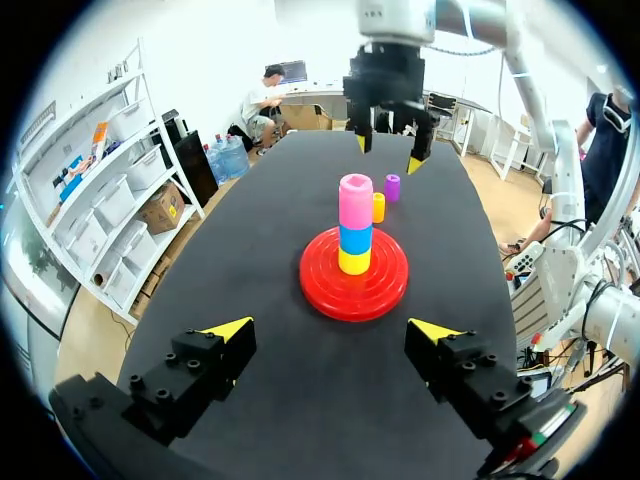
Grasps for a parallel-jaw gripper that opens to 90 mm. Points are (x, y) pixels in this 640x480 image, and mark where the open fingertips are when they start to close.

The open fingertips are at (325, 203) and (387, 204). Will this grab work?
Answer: Yes

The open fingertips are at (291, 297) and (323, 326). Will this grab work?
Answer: No

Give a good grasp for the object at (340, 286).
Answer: [[330, 202], [382, 205]]

